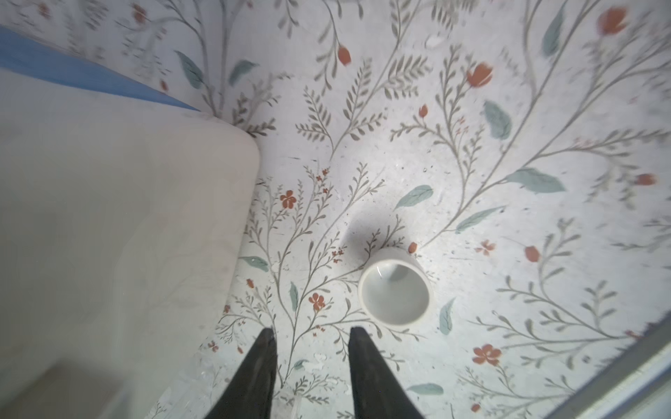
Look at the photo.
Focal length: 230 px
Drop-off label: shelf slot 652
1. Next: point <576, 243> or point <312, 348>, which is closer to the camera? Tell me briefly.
It looks like point <576, 243> is nearer.
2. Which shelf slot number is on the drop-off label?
Slot 652
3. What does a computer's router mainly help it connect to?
A network, such as the internet
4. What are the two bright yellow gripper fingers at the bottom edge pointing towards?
The gripper fingers are black, not yellow, and they point up towards the patterned surface near the small round container.
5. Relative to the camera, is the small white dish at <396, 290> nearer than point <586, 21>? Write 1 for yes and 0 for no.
0
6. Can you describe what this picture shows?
A gripper reaches over a surface with a leafy floral pattern, where a small white cup-like container sits near a large pale object on the left.
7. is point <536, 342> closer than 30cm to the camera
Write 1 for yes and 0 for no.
1
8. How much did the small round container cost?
I can't tell its price from a photo.
